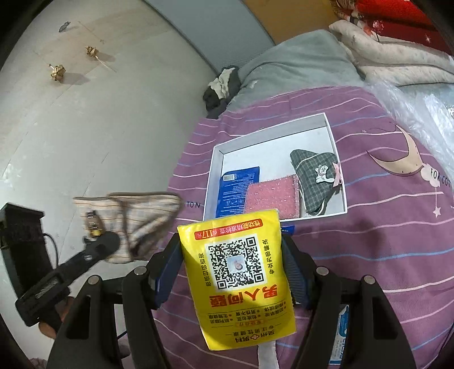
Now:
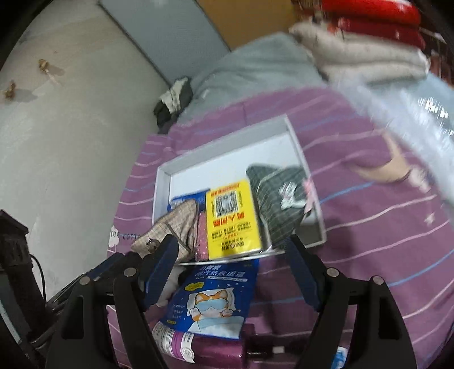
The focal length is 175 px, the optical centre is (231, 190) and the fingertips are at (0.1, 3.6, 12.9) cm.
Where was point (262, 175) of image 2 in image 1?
[303, 157]
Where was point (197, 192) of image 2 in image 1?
[247, 168]
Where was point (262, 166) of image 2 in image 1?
[304, 151]
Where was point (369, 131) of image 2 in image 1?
[391, 130]
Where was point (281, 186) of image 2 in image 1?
[317, 166]
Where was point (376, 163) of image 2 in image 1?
[394, 158]
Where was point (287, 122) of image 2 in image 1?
[325, 117]
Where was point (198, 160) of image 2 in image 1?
[249, 143]
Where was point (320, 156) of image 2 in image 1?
[348, 148]
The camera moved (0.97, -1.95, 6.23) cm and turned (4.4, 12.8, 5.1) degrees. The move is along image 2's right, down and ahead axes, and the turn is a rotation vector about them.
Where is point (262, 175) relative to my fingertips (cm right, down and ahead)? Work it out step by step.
Same point in image 1: (303, 157)
Lens distortion: small
Without the rotation = (303, 157) rotated by (-4.4, -12.8, -5.1) degrees = (258, 168)
Parallax in y = 168 - 175 = -7 px, too small to triangulate
Depth by eye ≈ 21.9 cm
Right of the camera = (x - centre x) × depth / focal length = (262 - 231) × 21.9 / 175 = 3.9 cm
Down from the camera = (y - centre y) × depth / focal length = (175 - 190) × 21.9 / 175 = -1.9 cm
Offset = (right, down, depth) - fingertips = (3.9, -1.9, 21.9) - (0.1, 3.6, 12.9) = (3.8, -5.5, 9.0) cm
Would closing now pinch that exact spot? no
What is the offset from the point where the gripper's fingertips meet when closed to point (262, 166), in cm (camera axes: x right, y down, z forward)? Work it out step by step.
Same point in image 1: (304, 151)
Lens distortion: small
Without the rotation = (304, 151) rotated by (-4.4, -12.8, -5.1) degrees = (258, 163)
Parallax in x = 258 - 262 = -4 px, too small to triangulate
Depth by eye ≈ 23.0 cm
Right of the camera = (x - centre x) × depth / focal length = (262 - 231) × 23.0 / 175 = 4.1 cm
Down from the camera = (y - centre y) × depth / focal length = (166 - 190) × 23.0 / 175 = -3.2 cm
Offset = (right, down, depth) - fingertips = (4.1, -3.2, 23.0) - (0.1, 3.6, 12.9) = (4.0, -6.8, 10.1) cm
Would closing now pinch that exact spot? no
